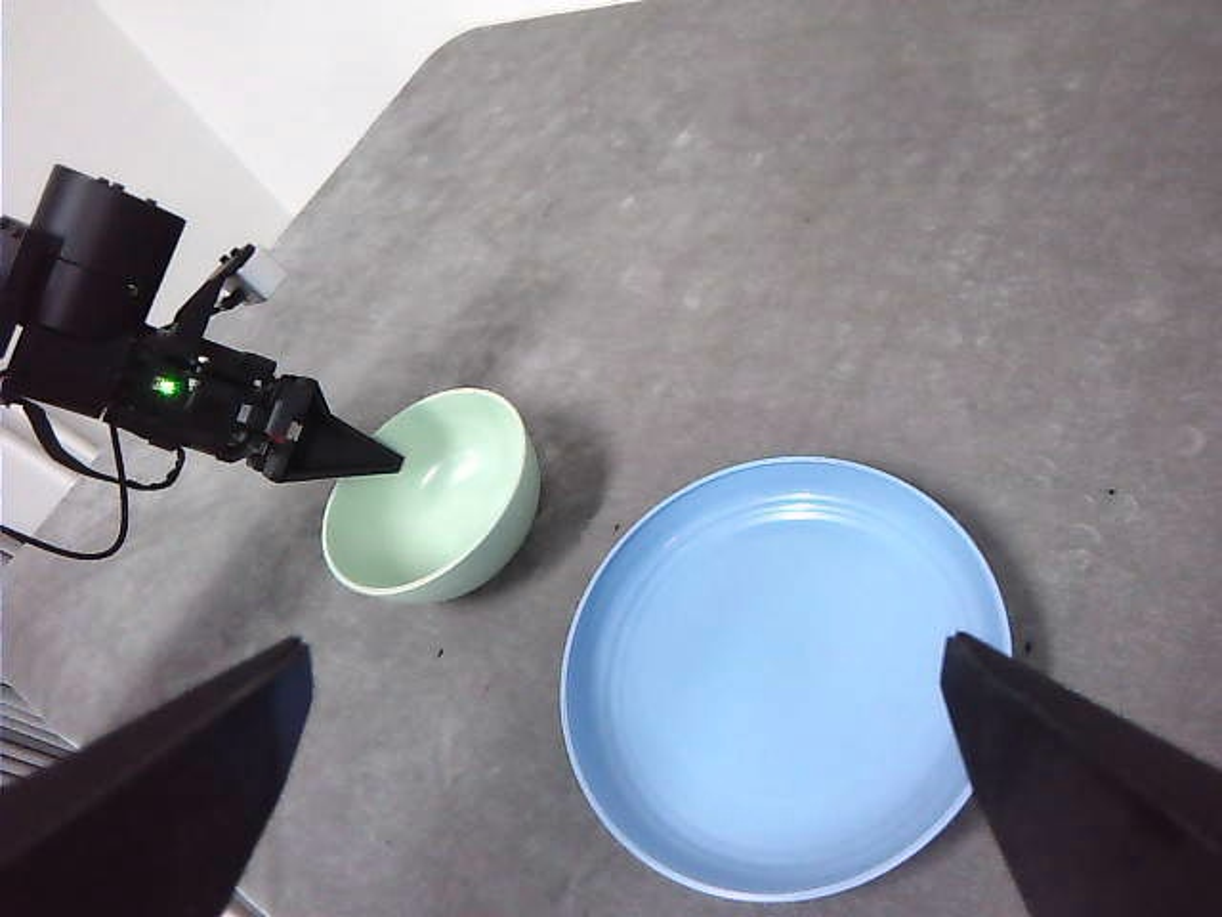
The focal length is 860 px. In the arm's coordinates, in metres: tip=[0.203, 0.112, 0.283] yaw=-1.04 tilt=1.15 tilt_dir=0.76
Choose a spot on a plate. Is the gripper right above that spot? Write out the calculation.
Plate: pixel (778, 669)
Spot straight below the gripper: below the image
Error right in the image: about -0.047 m
Error up in the image: about 0.129 m
Image right, in the arm's axes = (cos(yaw), sin(yaw)) = (cos(-1.04), sin(-1.04)) = (0.506, -0.862)
Image up, in the arm's axes = (-sin(yaw), cos(yaw)) = (0.862, 0.506)
Move = error right * image right + error up * image up = -0.047 * (0.506, -0.862) + 0.129 * (0.862, 0.506) = (0.087, 0.106) m
New position = tip + move = (0.203, 0.112) + (0.087, 0.106) = (0.290, 0.218) m
Length of the move = sqrt(0.087^2 + 0.106^2) = 0.137 m
Lined up (within 0.02 m)? 0.137 >= 0.02, so no
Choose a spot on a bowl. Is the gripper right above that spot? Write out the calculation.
Bowl: pixel (430, 493)
Spot straight below the gripper: below the image
Error right in the image: about -0.250 m
Error up in the image: about 0.285 m
Image right, in the arm's axes = (cos(yaw), sin(yaw)) = (cos(-1.04), sin(-1.04)) = (0.506, -0.862)
Image up, in the arm's axes = (-sin(yaw), cos(yaw)) = (0.862, 0.506)
Move = error right * image right + error up * image up = -0.250 * (0.506, -0.862) + 0.285 * (0.862, 0.506) = (0.119, 0.360) m
New position = tip + move = (0.203, 0.112) + (0.119, 0.360) = (0.322, 0.472) m
Length of the move = sqrt(0.119^2 + 0.360^2) = 0.379 m
Lined up (within 0.02 m)? 0.379 >= 0.02, so no
